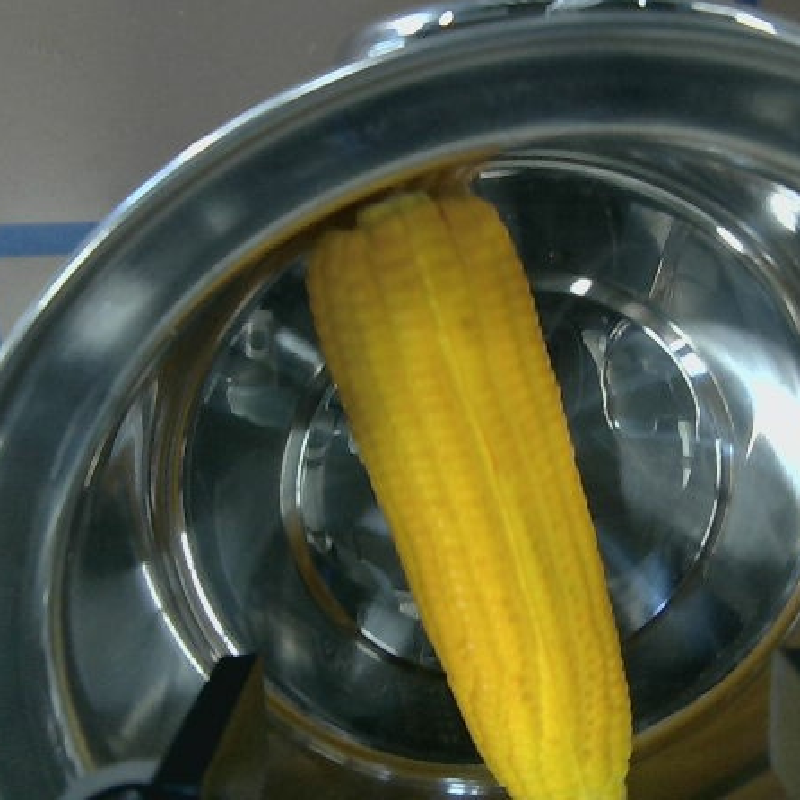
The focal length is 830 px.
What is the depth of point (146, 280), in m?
0.14
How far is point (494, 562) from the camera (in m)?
0.20
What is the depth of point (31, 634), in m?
0.16
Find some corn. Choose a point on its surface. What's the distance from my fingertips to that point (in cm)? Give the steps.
Where the fingertips would meet: at (510, 670), depth ~ 16.0 cm
Corn: at (427, 325), depth ~ 18.0 cm
Ahead = object depth - fingertip depth = 18.0 - 16.0 = 2.0 cm
Right of the fingertips ~ -1.6 cm
Down from the fingertips ~ -6.8 cm
Total distance = sqrt(ahead**2 + right**2 + down**2) = sqrt(2.0**2 + (-1.6)**2 + (-6.8)**2) = 7.3 cm
